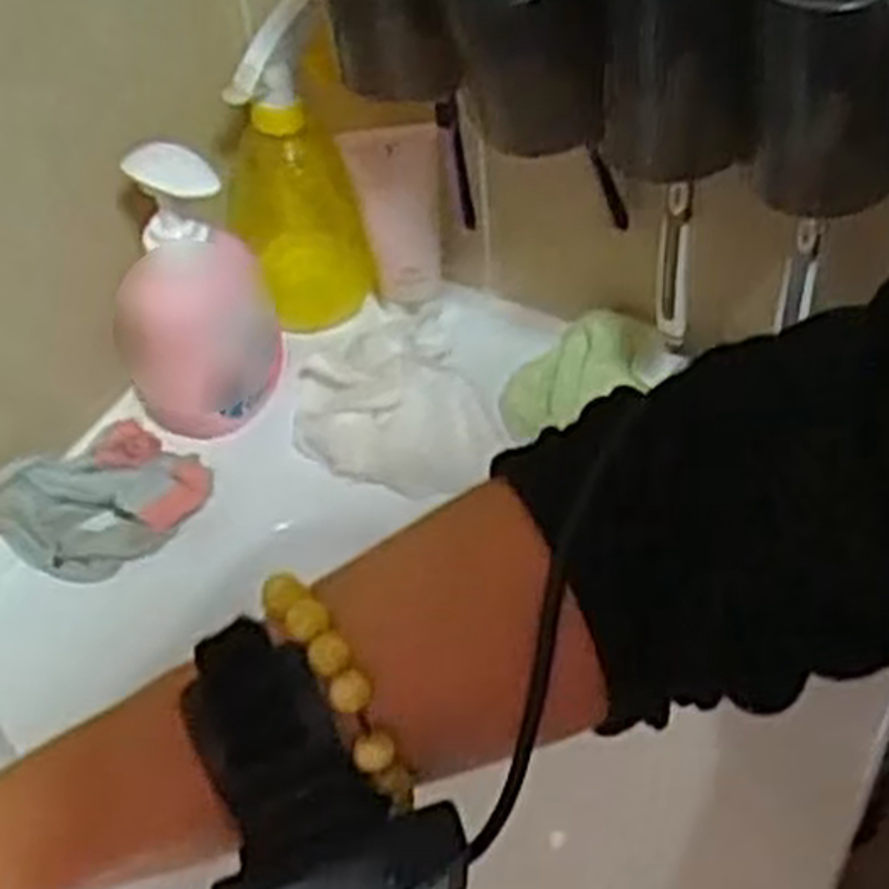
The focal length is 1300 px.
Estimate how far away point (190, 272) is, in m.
0.684
